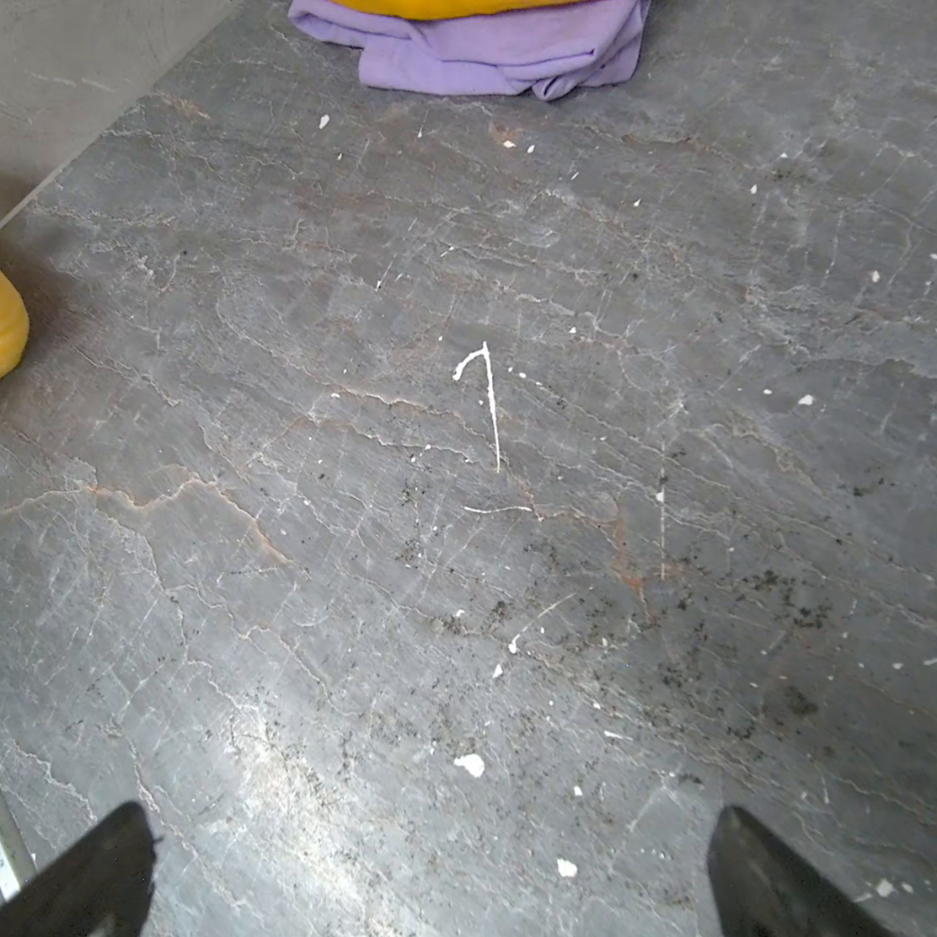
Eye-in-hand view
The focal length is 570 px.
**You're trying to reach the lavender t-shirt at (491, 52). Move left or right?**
right

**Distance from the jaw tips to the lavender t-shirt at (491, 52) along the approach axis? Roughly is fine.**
34 cm

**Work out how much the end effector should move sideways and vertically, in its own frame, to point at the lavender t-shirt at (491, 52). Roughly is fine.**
right by 2 cm; up by 16 cm

